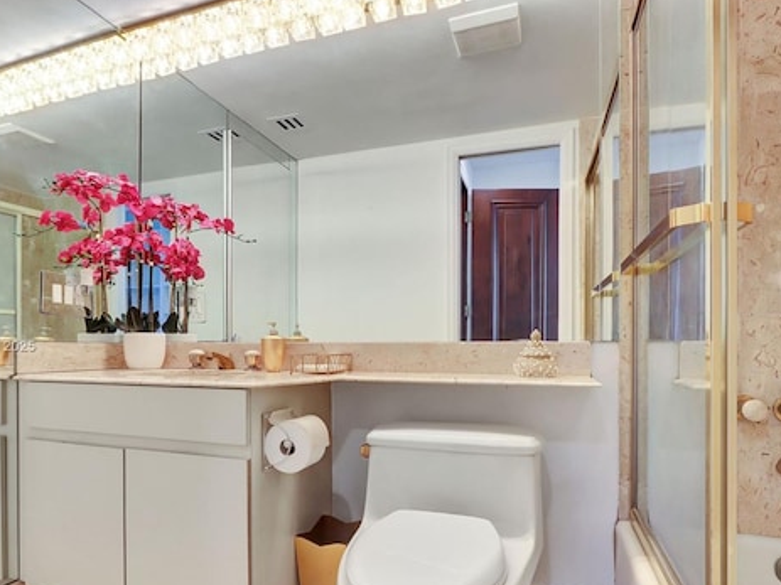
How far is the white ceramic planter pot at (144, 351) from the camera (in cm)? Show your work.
Endpoints: (122, 351), (166, 351)
True size: about 17.6 cm
Size in pixels = 166 - 122 = 44 px
Focal length: about 470 px
Depth = focal length * true size / size in pixels = 470 * 17.6 / 44 = 188.0 cm
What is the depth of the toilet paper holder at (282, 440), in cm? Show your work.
Endpoints: (277, 409), (279, 470)
True size: about 17.4 cm
Size in pixels = sqrt((279 - 277)^2 + (470 - 409)^2) = 61 px
Depth = focal length * true size / size in pixels = 470 * 17.4 / 61 = 134.1 cm
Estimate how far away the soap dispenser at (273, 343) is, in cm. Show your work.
Endpoints: (272, 321), (272, 372)
True size: about 18.5 cm
Size in pixels = 372 - 321 = 51 px
Depth = focal length * true size / size in pixels = 470 * 18.5 / 51 = 170.5 cm
